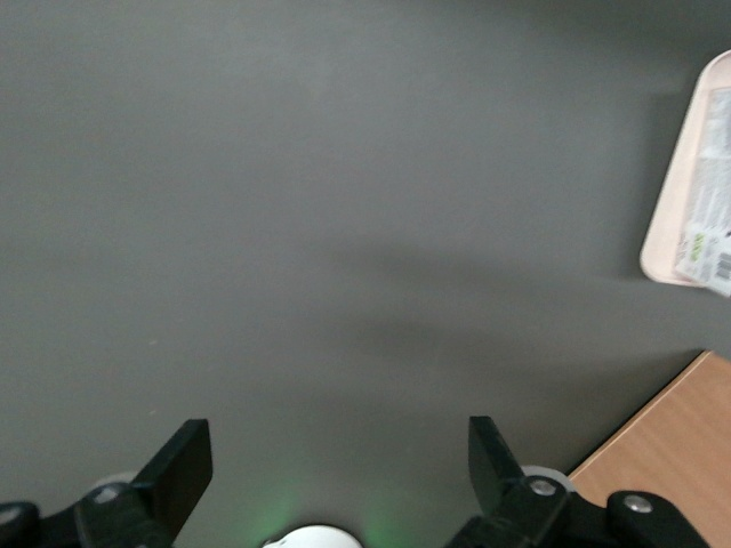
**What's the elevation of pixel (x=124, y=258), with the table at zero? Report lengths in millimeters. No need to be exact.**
0 mm

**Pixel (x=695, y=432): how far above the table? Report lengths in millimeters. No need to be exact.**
86 mm

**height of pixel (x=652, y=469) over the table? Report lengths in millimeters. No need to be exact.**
87 mm

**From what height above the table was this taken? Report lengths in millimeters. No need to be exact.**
538 mm

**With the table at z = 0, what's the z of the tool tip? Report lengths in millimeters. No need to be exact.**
399 mm

